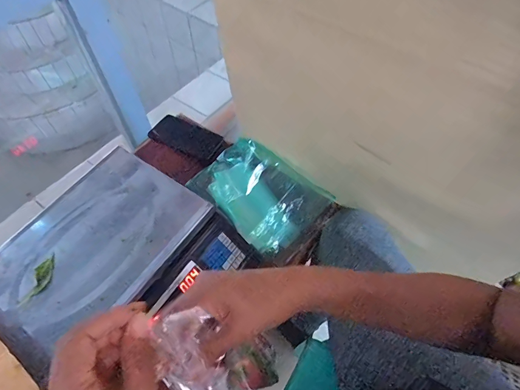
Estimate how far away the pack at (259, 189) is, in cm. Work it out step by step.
Endpoints: (220, 154), (304, 231)
Physical size ≈ 22.7 cm
Apparent size = √((304 − 220)² + (231 − 154)²) = 114 px
Focal length ≈ 350 px
Distance from the camera = focal length × physical size ÷ apparent size = 350 × 22.7 ÷ 114 = 69.7 cm
